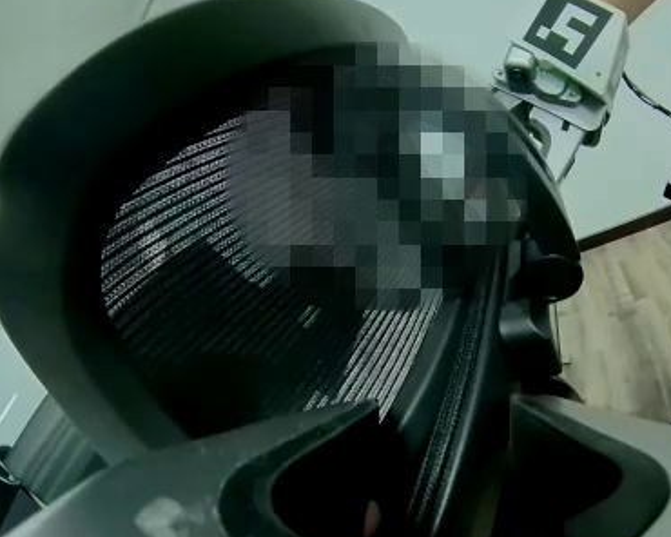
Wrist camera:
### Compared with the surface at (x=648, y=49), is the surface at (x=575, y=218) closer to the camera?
No.

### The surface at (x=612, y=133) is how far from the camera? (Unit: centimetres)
73.1 cm.

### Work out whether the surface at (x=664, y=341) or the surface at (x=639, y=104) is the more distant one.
The surface at (x=639, y=104).

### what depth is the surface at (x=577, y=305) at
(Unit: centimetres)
94.3 cm.

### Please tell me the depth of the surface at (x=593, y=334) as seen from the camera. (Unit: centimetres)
78.3 cm.

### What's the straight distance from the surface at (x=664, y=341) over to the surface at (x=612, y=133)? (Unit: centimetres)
97.3 cm.

